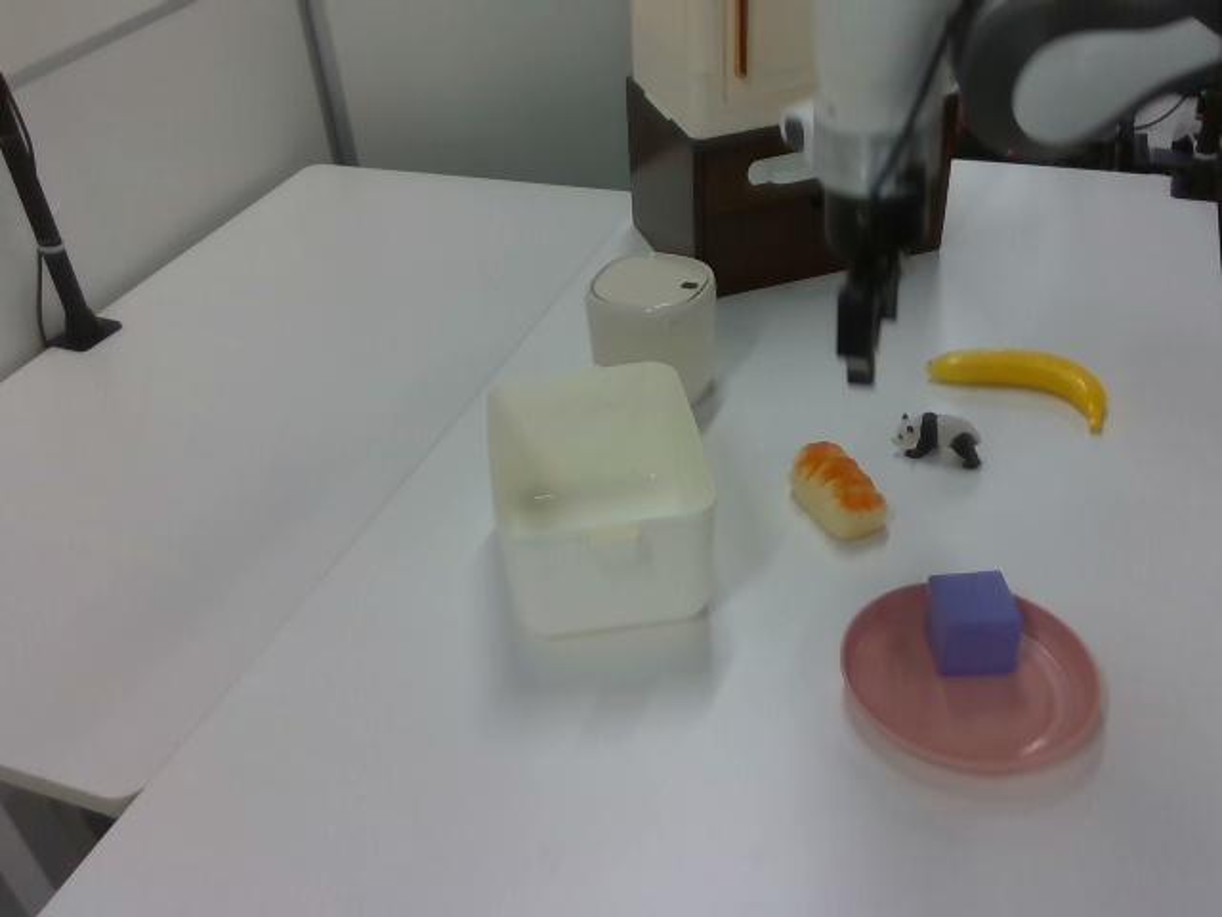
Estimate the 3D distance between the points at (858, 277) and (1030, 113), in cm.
20.8
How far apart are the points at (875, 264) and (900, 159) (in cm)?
8.8
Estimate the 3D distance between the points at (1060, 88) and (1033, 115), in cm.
2.0
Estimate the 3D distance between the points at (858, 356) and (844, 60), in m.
0.22
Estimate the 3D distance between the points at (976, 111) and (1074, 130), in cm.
5.6
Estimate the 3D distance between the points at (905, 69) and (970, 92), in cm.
6.4
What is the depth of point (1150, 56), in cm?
65.8
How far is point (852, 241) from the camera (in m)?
0.84
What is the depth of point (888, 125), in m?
0.77
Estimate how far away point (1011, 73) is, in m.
0.67
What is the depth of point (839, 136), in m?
0.78
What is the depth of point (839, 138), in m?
0.79
